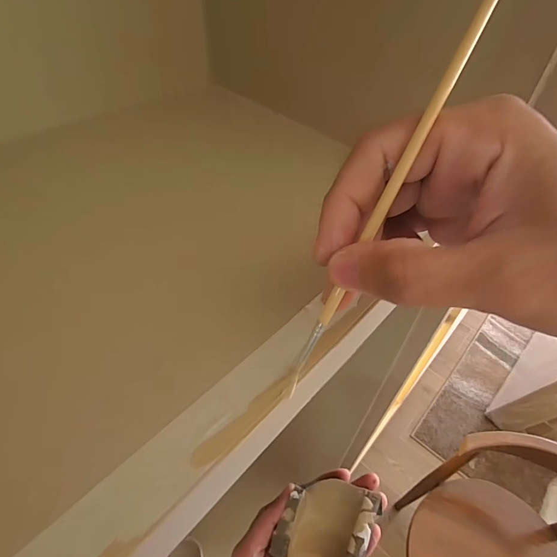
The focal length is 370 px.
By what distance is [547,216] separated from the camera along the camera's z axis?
10.9 centimetres

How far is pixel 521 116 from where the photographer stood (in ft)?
0.383

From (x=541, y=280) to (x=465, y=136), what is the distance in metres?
0.052

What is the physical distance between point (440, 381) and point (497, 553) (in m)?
0.830

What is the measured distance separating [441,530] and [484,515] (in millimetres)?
228

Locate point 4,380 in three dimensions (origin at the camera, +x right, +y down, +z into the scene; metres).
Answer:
(-0.322, 0.122, 0.462)

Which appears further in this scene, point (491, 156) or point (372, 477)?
point (372, 477)

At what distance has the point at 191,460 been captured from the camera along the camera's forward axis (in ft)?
0.448

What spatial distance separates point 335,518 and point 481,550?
0.974 m

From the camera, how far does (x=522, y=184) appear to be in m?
0.113

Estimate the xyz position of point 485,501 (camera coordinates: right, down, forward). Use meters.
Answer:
(0.653, 0.699, 1.065)

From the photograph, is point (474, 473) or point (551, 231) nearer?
point (551, 231)

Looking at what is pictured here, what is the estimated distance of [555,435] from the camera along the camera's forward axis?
1.390 metres

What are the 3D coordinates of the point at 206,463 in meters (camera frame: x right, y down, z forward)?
(-0.026, 0.069, 0.137)

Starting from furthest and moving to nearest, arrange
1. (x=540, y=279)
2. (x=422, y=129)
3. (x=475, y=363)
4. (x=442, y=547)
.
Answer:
(x=475, y=363)
(x=442, y=547)
(x=422, y=129)
(x=540, y=279)

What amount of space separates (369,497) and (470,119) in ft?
0.986

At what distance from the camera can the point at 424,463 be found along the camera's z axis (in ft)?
4.797

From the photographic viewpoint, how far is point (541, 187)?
0.364ft

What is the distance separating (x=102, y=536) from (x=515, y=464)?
5.989 feet

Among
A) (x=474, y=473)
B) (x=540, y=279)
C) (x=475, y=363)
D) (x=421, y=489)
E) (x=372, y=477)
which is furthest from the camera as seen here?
(x=475, y=363)

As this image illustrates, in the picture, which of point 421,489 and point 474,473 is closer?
point 421,489

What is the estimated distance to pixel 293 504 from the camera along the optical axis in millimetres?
298

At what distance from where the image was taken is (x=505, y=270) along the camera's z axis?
0.106 meters
